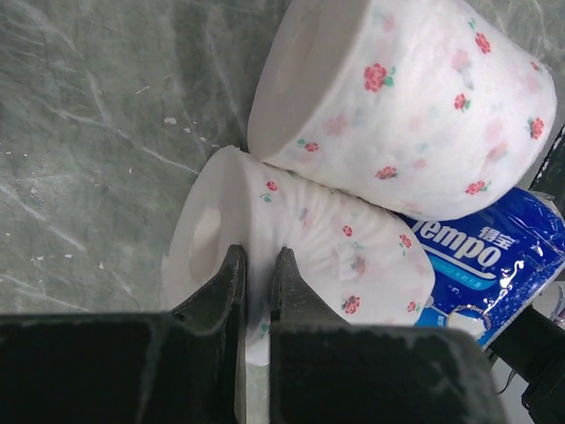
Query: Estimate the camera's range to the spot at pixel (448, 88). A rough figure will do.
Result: About 14 centimeters
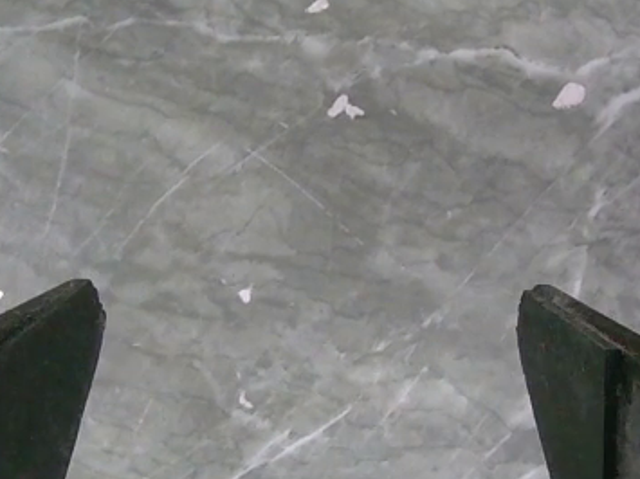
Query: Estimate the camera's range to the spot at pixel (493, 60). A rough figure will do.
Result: About 22 centimeters
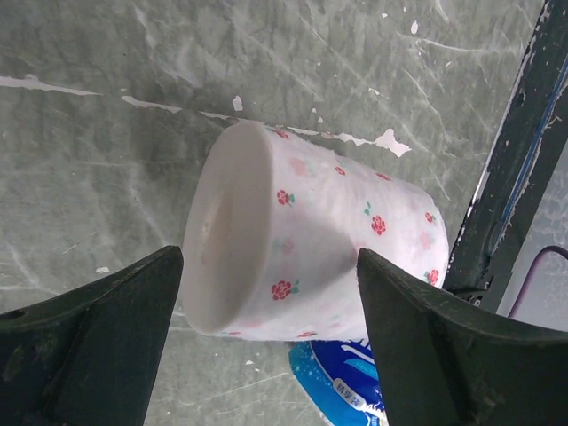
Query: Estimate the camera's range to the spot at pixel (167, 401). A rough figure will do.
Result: About 27 centimeters
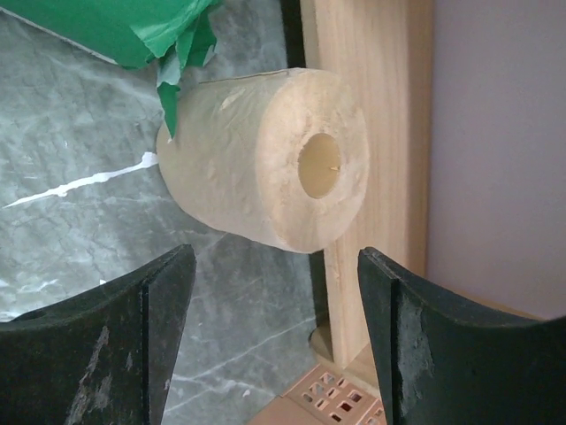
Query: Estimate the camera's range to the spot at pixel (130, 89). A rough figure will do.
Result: About 23 centimeters
